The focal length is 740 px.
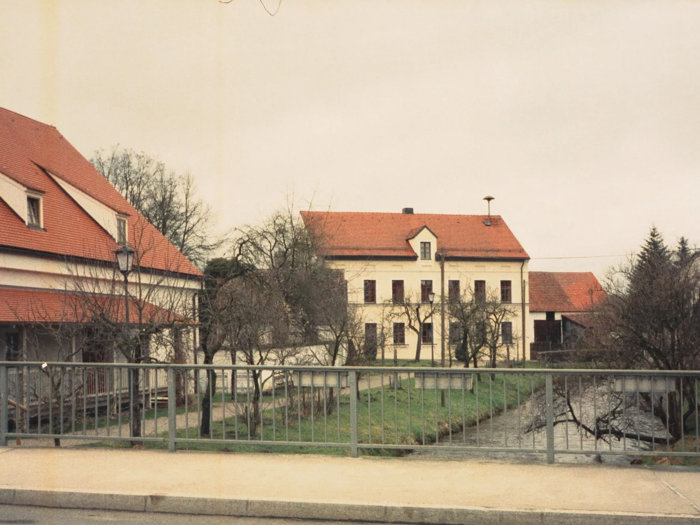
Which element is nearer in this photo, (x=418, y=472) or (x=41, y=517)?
(x=41, y=517)

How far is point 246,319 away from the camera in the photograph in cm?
1707

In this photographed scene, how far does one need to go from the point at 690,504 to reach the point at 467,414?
14316 mm

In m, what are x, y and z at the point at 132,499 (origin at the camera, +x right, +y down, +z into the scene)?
(-2.12, 2.32, 7.17)

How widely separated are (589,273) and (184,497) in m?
68.0

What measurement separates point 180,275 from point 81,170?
21.4 feet

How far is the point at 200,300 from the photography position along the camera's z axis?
19.2 metres

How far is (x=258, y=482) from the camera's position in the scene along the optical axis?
774cm

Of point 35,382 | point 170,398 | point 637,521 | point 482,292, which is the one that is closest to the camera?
point 637,521

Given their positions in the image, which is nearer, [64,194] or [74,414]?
[74,414]

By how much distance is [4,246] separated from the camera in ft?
74.6

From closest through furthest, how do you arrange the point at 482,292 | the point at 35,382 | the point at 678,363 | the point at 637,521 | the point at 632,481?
the point at 637,521
the point at 632,481
the point at 35,382
the point at 678,363
the point at 482,292

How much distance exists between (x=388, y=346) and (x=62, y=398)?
1796 inches

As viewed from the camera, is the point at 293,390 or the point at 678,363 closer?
the point at 293,390

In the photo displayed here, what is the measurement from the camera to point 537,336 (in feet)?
210

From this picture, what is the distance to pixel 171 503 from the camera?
7.12 meters

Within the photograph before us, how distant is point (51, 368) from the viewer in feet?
37.2

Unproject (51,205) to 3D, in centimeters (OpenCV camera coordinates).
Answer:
(-1141, -216, 2808)

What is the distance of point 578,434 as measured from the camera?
64.7ft

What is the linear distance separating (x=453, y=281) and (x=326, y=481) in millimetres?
53517

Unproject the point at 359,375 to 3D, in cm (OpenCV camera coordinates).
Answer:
(17, 204, 1327)

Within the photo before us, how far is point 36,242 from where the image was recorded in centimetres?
2469

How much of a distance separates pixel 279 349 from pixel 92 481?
411 inches
